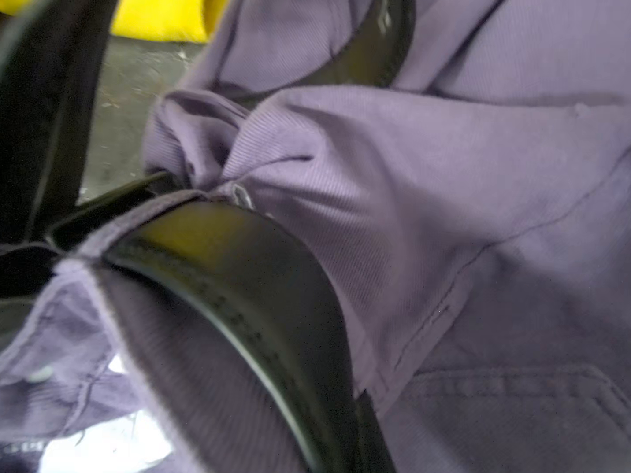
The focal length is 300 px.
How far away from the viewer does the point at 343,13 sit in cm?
14.5

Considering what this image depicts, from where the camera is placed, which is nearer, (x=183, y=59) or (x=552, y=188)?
(x=552, y=188)

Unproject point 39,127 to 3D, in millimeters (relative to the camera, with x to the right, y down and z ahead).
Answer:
(-69, -26, 80)

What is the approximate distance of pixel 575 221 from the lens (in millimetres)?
107

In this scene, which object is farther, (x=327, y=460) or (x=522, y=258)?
(x=522, y=258)

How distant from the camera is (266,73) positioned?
0.519 feet

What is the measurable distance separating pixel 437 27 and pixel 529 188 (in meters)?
0.079

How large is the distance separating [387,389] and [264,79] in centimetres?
15.3

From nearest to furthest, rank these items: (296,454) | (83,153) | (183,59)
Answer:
(296,454) < (83,153) < (183,59)

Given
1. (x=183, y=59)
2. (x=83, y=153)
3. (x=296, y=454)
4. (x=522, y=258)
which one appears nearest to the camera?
(x=296, y=454)

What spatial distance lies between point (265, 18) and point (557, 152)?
0.494 feet

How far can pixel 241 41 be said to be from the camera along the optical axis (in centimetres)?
15.9

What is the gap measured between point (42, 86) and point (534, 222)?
0.159 m

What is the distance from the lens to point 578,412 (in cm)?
10.7

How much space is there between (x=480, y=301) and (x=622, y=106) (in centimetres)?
9.3

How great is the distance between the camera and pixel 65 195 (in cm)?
9.5

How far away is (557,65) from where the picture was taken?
0.116 meters

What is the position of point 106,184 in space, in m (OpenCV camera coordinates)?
(-0.132, -0.031, 0.202)

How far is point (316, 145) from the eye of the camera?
112 millimetres

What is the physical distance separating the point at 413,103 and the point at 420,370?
0.106 meters

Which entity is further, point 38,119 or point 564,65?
point 564,65

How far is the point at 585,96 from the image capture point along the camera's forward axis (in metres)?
0.114

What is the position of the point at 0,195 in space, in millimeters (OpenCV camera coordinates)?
(-77, -10, 80)
